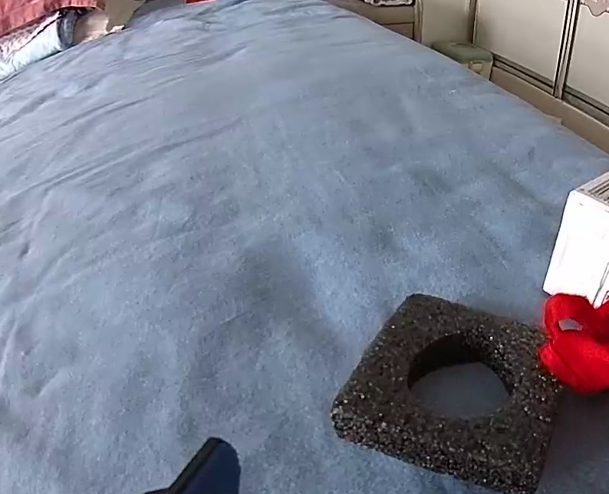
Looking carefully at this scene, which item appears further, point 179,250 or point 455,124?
point 455,124

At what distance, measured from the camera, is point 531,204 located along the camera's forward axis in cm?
25.1

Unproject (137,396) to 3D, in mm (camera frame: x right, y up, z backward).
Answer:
(-69, -56, -174)

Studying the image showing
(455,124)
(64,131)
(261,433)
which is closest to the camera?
(261,433)

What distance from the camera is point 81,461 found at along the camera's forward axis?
0.501 ft

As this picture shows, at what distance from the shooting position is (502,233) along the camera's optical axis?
0.230 metres

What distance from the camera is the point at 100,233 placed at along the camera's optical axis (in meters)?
0.282

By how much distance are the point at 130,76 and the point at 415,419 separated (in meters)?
0.644

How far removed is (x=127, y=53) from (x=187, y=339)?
773mm

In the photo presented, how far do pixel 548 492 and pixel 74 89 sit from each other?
753mm

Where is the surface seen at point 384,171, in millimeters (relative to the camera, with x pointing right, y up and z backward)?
(49, 48, -292)

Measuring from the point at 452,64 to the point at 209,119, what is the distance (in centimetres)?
27.8

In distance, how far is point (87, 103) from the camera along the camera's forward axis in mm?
547

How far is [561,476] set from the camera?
4.66 inches

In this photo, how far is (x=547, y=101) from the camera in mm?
1562

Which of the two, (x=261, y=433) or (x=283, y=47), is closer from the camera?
(x=261, y=433)

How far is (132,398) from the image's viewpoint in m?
0.174

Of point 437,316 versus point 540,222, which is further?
point 540,222

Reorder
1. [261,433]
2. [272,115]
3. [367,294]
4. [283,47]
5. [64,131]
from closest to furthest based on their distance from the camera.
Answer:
[261,433]
[367,294]
[272,115]
[64,131]
[283,47]

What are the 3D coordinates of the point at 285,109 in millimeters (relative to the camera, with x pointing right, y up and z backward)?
(-20, 118, -398)

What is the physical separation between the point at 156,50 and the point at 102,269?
0.620 m

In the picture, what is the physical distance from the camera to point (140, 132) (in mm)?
411

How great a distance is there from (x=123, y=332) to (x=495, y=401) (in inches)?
6.44
